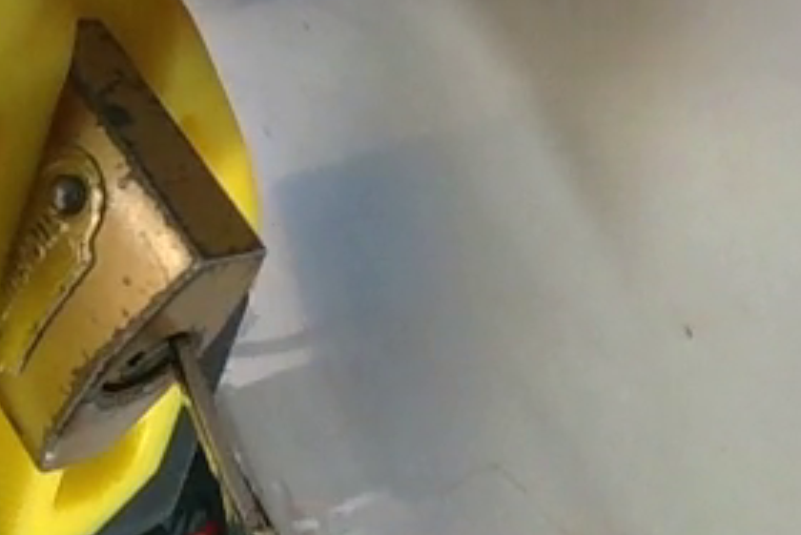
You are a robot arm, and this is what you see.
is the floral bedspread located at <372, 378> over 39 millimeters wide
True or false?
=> Floral bedspread not visible
